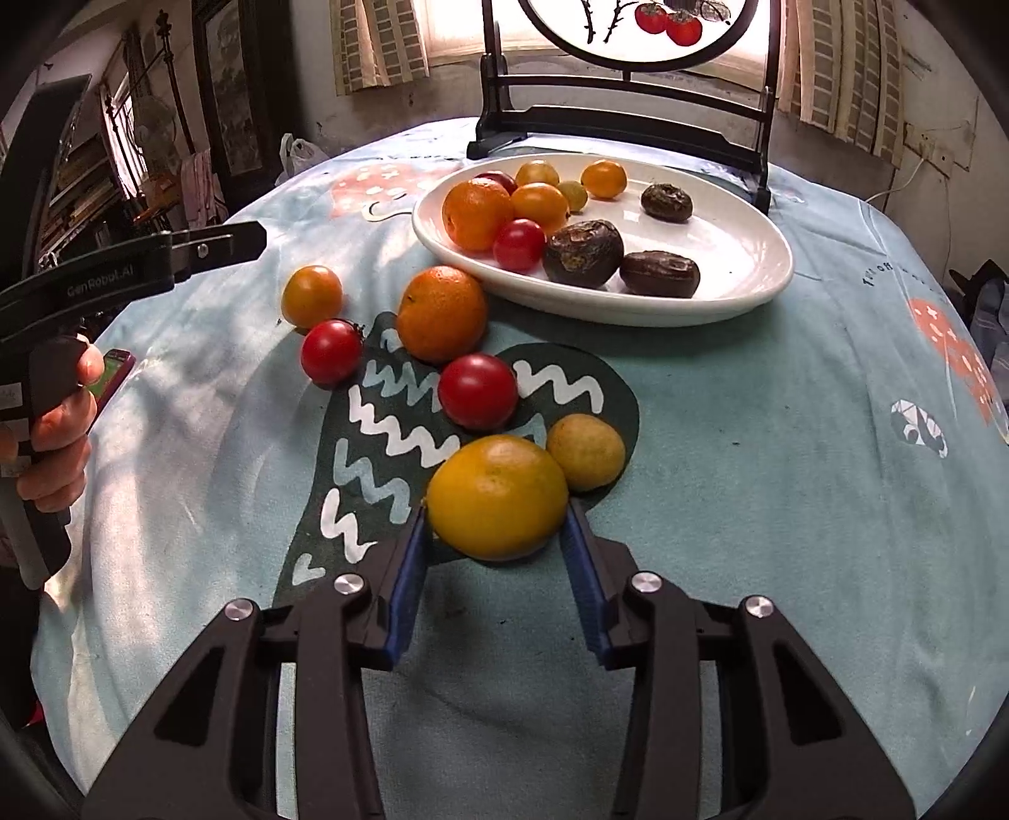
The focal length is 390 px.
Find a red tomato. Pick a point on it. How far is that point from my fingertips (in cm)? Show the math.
Where the fingertips would meet: at (502, 518), depth ≈ 12.9 cm
Red tomato: at (478, 388), depth ≈ 14.3 cm
Ahead = object depth − fingertip depth = 14.3 − 12.9 = 1.4 cm
Right of the fingertips ≈ -0.9 cm
Down from the fingertips ≈ -4.5 cm
Total distance = √(ahead² + right² + down²) = √(1.4² + (-0.9)² + (-4.5)²) = 4.8 cm
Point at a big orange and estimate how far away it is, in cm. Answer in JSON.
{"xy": [443, 308], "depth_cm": 15.9}
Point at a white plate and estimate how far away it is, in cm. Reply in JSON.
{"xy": [741, 254], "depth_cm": 22.1}
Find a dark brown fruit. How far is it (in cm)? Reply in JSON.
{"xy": [649, 272], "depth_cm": 17.6}
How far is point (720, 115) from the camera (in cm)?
65.8
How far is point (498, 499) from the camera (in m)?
0.106
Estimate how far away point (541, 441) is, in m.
0.154
